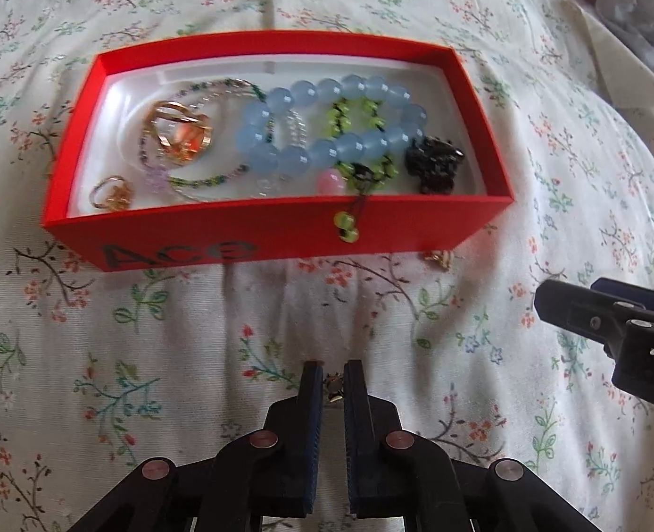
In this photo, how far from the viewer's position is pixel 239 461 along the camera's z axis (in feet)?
0.22

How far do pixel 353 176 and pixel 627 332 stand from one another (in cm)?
11.4

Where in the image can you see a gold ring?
[177, 132]

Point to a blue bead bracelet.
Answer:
(336,123)

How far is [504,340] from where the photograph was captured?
160 mm

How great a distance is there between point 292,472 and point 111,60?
0.598 feet

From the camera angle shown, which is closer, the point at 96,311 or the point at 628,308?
the point at 628,308

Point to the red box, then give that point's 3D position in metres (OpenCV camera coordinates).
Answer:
[289, 227], at (-0.014, -0.014, 0.123)

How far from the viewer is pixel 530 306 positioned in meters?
0.17

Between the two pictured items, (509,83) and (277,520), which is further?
(509,83)

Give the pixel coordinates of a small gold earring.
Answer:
(335, 388)

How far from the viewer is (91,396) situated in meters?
0.12

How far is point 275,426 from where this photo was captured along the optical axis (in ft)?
0.27

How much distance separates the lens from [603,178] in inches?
8.90

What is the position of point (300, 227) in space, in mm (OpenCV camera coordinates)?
(-10, -14, 124)

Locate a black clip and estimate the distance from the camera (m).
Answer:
[433,160], 0.131 m

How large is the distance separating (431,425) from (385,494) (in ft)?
0.29

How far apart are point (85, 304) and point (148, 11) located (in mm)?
270

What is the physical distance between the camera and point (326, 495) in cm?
12.5

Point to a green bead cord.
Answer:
(347,223)

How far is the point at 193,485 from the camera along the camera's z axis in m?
0.06

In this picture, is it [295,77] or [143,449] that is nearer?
[143,449]

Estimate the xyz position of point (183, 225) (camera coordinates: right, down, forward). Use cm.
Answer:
(-5.0, -1.4, 11.1)
